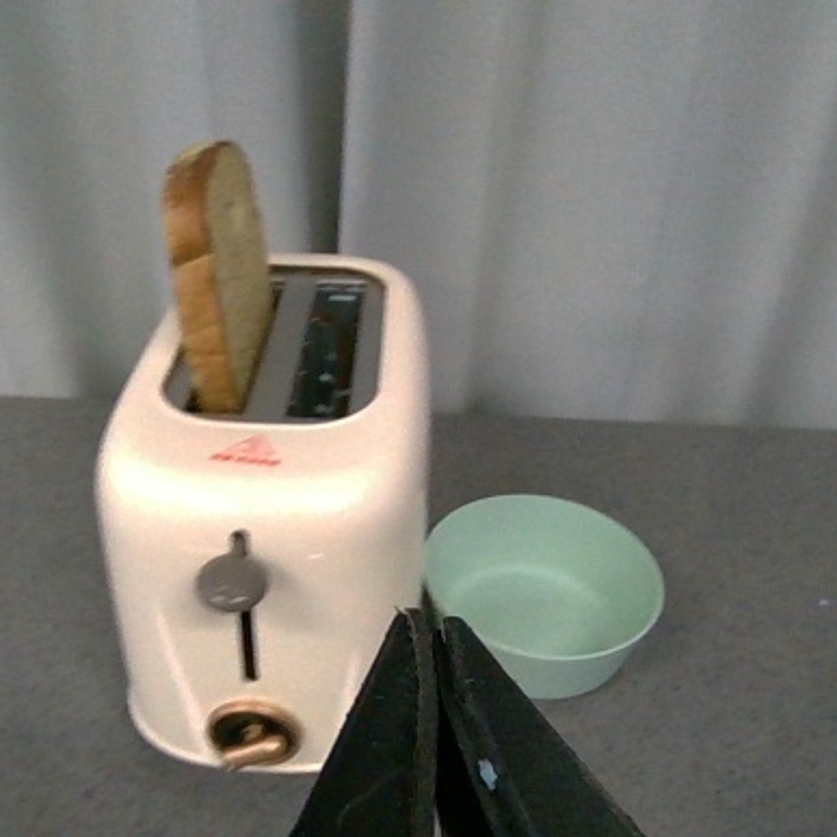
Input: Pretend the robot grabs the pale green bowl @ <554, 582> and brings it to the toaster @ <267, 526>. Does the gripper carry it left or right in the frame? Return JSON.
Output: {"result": "left"}
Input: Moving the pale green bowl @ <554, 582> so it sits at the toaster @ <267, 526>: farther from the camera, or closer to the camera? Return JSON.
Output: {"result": "closer"}
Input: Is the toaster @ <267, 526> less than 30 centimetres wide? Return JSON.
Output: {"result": true}
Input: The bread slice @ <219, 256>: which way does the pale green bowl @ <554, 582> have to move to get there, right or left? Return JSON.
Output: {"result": "left"}
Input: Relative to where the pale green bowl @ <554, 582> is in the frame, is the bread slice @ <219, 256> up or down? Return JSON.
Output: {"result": "up"}
